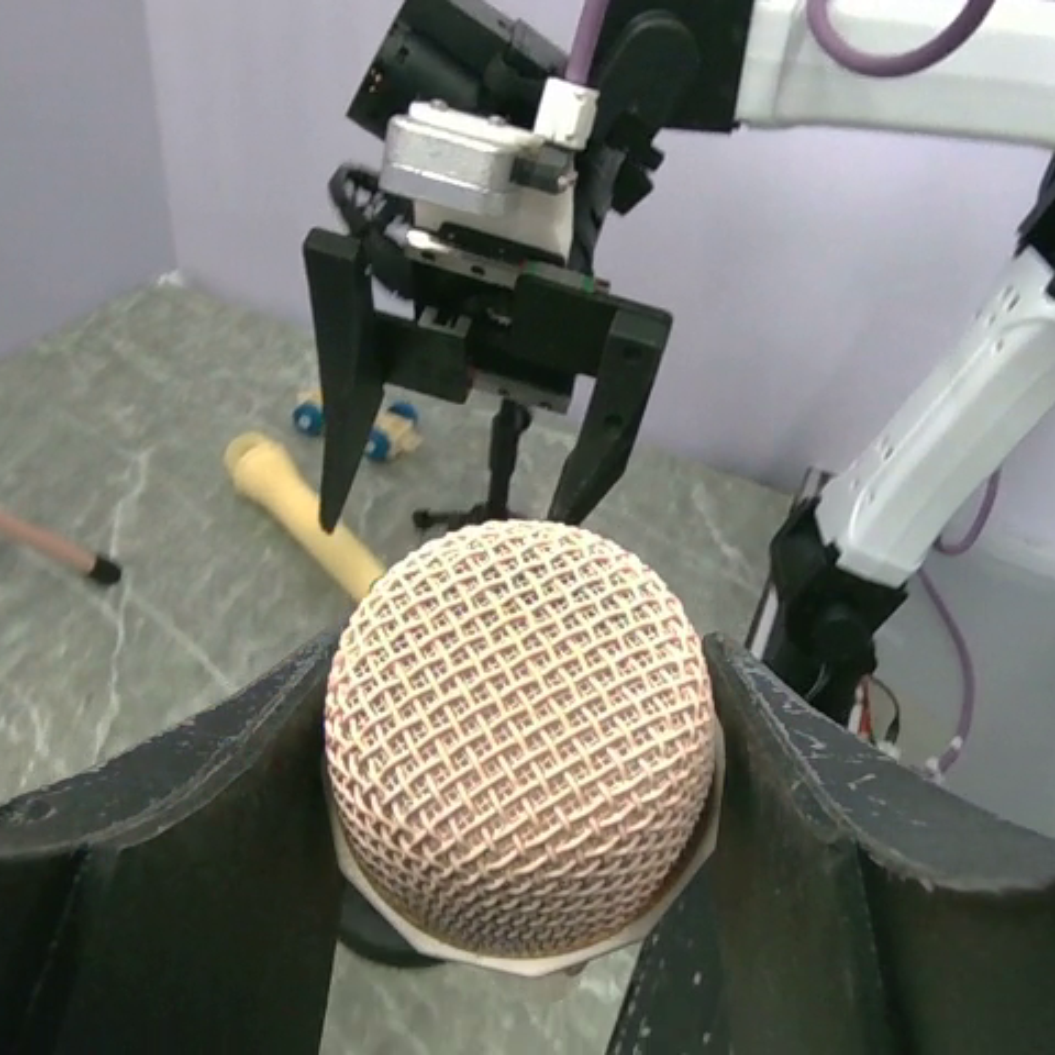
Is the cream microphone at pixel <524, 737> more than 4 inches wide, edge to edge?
nope
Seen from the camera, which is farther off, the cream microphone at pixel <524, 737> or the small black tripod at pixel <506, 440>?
The small black tripod is further away.
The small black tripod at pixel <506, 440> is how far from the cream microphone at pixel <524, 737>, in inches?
roughly 20.7 inches
